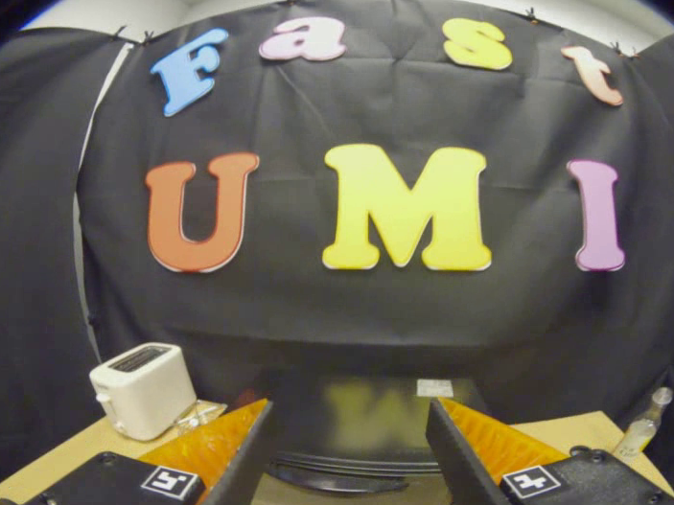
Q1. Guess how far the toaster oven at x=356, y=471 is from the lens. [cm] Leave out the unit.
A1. 21.6

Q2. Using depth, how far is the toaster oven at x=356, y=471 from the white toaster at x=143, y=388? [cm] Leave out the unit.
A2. 42.5

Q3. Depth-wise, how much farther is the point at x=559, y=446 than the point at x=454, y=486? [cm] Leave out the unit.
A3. 27.2

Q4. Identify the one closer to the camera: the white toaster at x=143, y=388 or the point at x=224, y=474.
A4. point at x=224, y=474

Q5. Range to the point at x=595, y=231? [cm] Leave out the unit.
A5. 51.5

